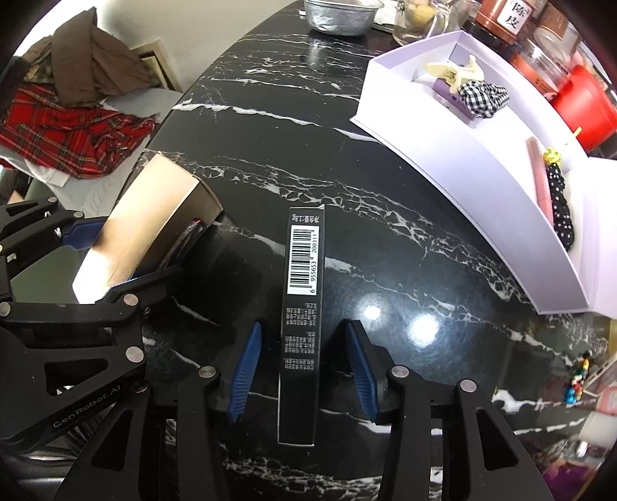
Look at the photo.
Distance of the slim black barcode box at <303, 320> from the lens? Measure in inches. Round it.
4 inches from the camera.
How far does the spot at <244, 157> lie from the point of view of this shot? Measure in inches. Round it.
Depth: 6 inches.
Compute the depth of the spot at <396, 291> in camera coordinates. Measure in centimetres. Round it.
Roughly 13 centimetres.
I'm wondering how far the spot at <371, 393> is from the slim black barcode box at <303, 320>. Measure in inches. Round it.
It's about 2 inches.
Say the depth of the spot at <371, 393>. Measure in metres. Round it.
Close to 0.07 metres.
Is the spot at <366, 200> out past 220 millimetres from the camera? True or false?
false
